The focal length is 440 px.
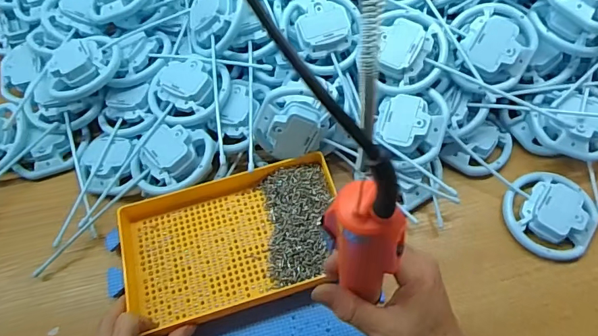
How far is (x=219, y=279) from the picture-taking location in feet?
1.592

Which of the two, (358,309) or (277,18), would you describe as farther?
(277,18)

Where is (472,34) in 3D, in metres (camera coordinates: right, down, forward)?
(0.202, -0.155, 0.507)

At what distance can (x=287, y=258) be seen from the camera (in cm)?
48.1

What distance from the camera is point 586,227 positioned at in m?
0.486

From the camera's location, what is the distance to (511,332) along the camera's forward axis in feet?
1.516

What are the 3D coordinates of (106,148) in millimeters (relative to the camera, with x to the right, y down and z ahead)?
(-240, -24, 555)

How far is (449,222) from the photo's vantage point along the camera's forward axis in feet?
1.728

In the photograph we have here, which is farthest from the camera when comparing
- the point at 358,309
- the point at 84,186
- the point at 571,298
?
the point at 84,186

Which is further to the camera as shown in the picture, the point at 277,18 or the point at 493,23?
the point at 277,18

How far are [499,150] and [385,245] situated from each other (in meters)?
0.388

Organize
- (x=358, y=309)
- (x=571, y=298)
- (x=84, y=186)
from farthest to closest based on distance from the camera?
(x=84, y=186), (x=571, y=298), (x=358, y=309)

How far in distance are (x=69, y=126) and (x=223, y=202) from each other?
0.755 ft

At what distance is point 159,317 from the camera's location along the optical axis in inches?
18.44

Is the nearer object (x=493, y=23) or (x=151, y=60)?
(x=493, y=23)

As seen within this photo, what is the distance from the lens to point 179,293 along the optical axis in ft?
1.575

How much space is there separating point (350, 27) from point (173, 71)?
22.6 cm

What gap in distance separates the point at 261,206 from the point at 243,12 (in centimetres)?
24.3

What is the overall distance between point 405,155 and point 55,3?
516 mm

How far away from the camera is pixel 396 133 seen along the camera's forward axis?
0.495m

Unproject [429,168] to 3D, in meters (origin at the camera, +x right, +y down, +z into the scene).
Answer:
(0.156, 0.000, 0.522)

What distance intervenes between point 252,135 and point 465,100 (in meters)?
0.262

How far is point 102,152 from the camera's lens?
55.4 cm
